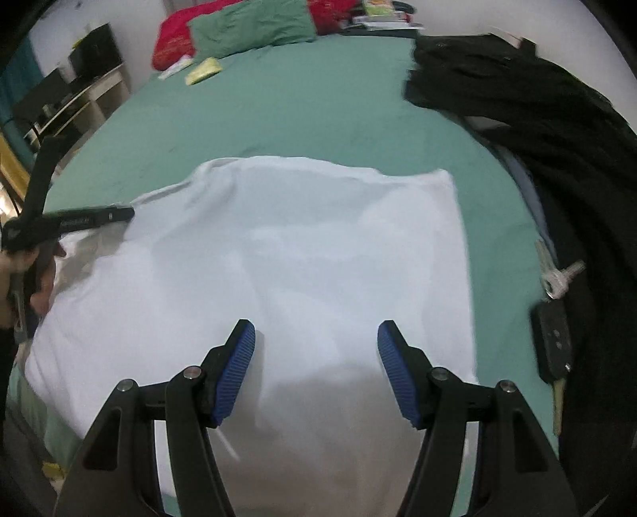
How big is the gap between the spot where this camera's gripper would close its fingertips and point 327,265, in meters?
0.049

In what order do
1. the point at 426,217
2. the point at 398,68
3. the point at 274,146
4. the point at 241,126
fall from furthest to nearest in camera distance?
the point at 398,68 → the point at 241,126 → the point at 274,146 → the point at 426,217

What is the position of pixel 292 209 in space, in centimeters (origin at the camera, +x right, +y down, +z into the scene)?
(-2.0, -4.3, 19.1)

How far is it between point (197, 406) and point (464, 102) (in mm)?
384

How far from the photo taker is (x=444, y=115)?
26.5 centimetres

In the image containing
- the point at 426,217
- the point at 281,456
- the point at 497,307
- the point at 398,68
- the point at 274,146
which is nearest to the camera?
the point at 281,456

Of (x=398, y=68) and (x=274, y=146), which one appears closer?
(x=274, y=146)

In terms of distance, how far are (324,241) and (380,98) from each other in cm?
28.7

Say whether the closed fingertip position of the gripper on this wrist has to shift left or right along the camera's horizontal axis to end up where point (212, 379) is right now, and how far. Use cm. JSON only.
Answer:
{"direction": "left", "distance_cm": 3.9}

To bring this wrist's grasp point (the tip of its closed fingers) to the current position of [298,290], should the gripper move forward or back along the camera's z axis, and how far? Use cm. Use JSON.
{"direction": "forward", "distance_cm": 2.5}

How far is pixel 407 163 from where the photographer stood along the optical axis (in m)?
0.218

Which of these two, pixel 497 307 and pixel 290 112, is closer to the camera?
pixel 497 307

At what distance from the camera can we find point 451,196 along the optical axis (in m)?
0.187

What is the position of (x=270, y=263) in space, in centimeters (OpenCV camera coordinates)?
(-3.2, 0.0, 16.7)

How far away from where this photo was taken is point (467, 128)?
0.802ft

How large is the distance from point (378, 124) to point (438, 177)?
117 millimetres

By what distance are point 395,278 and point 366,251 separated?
0.092 feet

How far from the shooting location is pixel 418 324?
0.138m

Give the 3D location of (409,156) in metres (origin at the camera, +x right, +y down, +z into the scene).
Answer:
(0.096, -0.111, 0.224)

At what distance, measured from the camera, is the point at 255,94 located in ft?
1.169

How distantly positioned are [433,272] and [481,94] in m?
0.254

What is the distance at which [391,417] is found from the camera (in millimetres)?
110

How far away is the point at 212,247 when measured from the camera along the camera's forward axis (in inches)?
7.13

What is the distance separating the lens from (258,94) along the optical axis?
13.92 inches

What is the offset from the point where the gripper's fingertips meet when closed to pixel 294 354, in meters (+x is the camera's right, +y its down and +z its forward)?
(-0.014, 0.015, 0.004)

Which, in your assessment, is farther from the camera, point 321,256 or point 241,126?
point 241,126

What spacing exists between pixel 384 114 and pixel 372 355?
0.963ft
